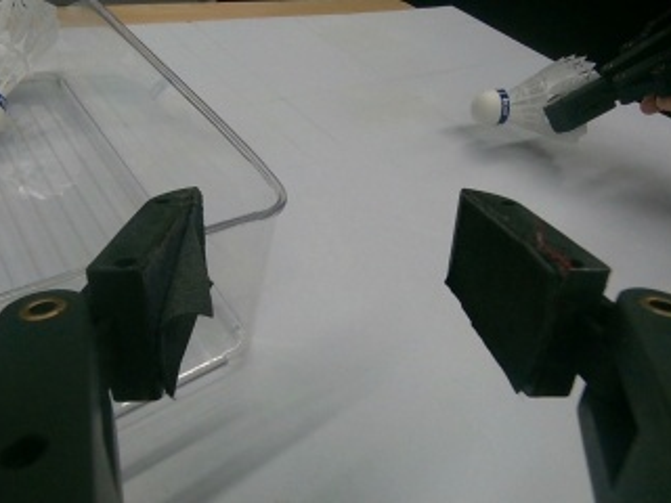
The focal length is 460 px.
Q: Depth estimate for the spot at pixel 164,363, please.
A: 7.8cm
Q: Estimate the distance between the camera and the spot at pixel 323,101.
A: 35.4cm
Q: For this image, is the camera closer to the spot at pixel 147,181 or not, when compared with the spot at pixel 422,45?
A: yes
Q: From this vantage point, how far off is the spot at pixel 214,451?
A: 14.8cm
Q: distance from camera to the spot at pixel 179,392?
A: 15.9cm
